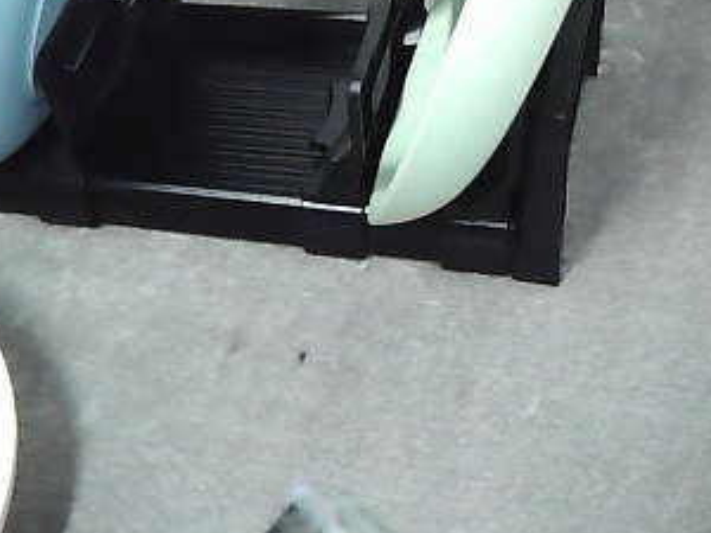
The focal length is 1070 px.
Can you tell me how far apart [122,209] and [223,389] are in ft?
0.30

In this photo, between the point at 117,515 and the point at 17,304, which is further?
the point at 17,304

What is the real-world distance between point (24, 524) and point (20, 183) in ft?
0.45

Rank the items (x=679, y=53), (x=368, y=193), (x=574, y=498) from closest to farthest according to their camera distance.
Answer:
(x=574, y=498) < (x=368, y=193) < (x=679, y=53)

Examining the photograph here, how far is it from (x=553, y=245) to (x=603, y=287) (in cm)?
2.6

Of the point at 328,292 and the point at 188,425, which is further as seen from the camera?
the point at 328,292

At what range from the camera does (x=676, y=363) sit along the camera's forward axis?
13.68 inches

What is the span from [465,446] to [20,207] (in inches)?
8.09

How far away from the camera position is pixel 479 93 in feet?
0.89

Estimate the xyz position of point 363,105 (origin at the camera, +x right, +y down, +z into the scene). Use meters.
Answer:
(0.003, -0.053, 0.353)

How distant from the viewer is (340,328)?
1.224ft

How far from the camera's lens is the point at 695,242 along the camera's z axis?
1.239 feet

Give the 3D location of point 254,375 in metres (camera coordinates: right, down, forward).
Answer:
(-0.035, 0.038, 0.365)

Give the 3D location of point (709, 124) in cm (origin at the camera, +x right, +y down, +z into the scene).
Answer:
(13.3, -5.3, 41.2)

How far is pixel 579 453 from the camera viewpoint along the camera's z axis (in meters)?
0.33

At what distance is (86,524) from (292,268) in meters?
0.12

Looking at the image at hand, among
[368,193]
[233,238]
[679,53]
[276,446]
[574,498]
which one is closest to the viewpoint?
[574,498]

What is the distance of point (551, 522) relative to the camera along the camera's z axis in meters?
0.32

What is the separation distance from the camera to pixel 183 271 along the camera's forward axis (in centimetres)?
39.9

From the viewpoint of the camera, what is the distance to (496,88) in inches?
10.82

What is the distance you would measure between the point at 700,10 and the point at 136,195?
0.24 metres

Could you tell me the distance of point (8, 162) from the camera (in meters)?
0.41

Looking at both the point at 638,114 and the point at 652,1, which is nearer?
the point at 638,114
